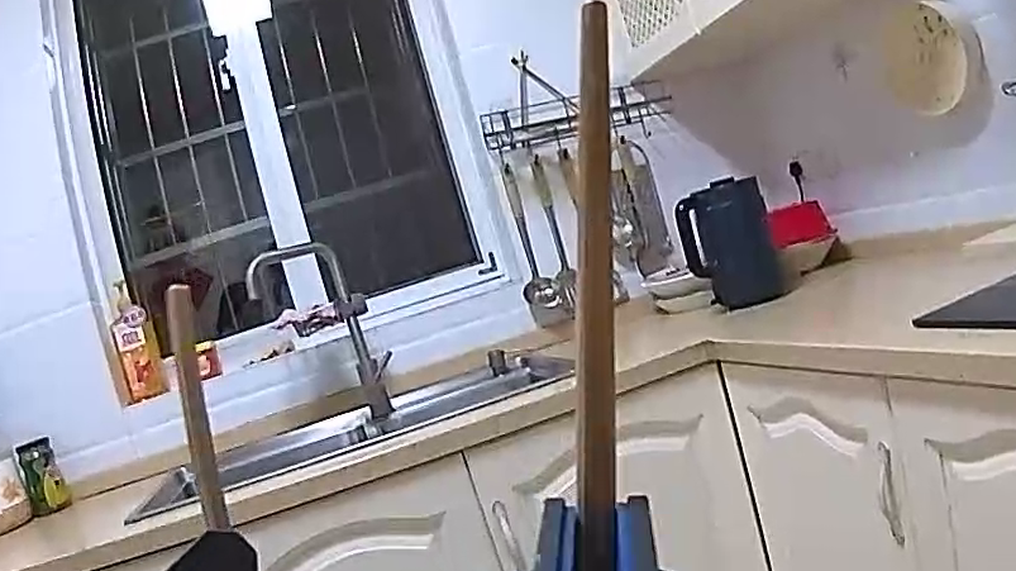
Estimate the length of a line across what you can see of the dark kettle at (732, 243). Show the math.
Actual size ≈ 16.4 cm
Edge pixels: (685, 256), (770, 233)
Size in pixels = √((770 - 685)² + (256 - 233)²) = 88 px
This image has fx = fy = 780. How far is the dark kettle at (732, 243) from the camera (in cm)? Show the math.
Depth = focal length · actual size / size in pixels = 780 · 16.4 / 88 = 145.4 cm
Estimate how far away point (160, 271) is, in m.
1.535
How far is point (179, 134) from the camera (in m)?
1.548
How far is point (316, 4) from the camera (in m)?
1.641
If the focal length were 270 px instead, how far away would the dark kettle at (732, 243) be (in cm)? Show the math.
Depth = focal length · actual size / size in pixels = 270 · 16.4 / 88 = 50.3 cm
